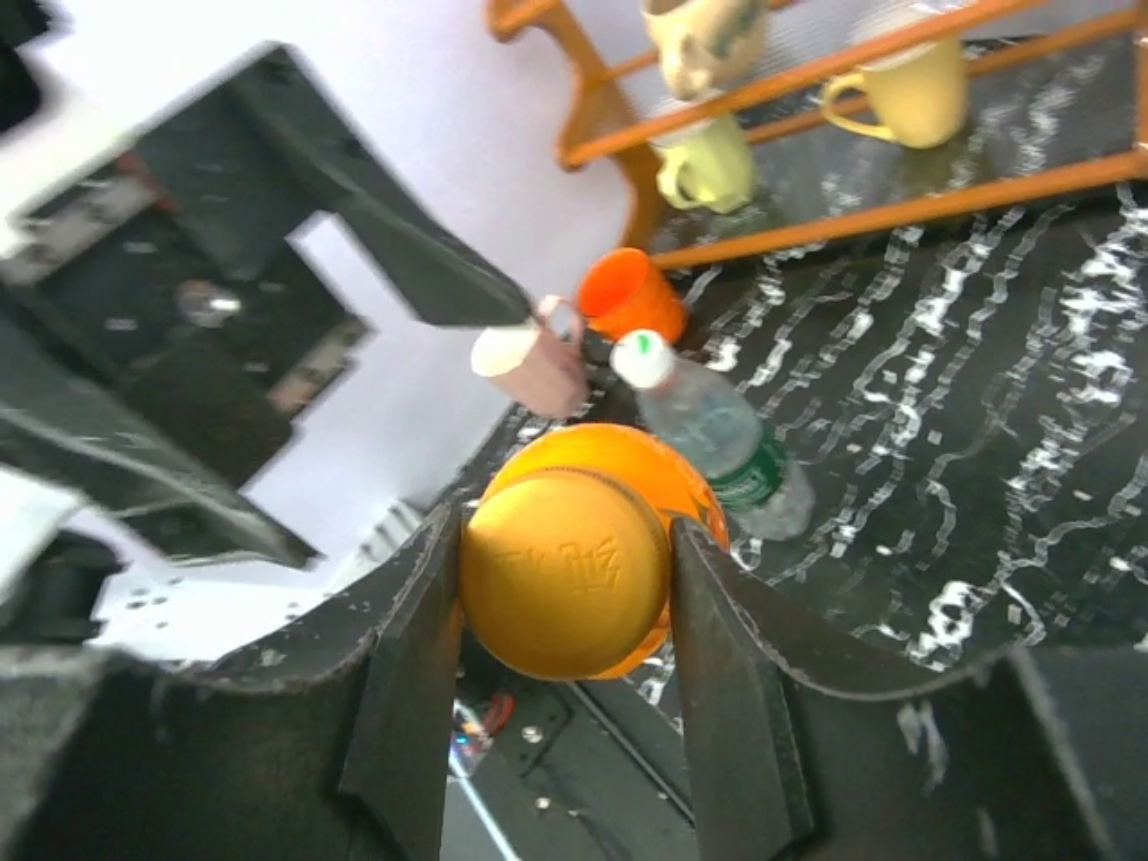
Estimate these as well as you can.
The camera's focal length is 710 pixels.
The cap at pixel (643, 357) narrower than 2 cm? Yes or no?

No.

Imagine sliding the cap at pixel (643, 357) to where the translucent blue bottle at pixel (691, 408) is: how far left/right, up/down and forward/back does it go, by the camera's axes? (Unit: cm)

Right 3.2 cm / down 2.8 cm / forward 2.5 cm.

